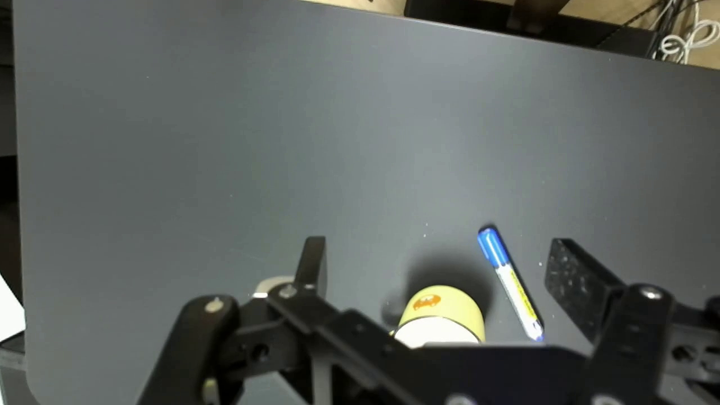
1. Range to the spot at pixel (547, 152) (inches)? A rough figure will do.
16
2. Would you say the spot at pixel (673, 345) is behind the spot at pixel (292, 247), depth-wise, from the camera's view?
no
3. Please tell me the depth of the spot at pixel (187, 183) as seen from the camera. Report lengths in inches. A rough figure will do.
21
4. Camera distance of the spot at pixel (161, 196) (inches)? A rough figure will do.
21
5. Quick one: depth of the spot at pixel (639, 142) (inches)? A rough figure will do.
15
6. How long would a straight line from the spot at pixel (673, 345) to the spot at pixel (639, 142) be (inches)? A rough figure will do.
13
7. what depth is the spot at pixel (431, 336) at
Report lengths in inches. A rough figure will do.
15
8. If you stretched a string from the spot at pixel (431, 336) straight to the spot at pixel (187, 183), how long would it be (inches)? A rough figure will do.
14
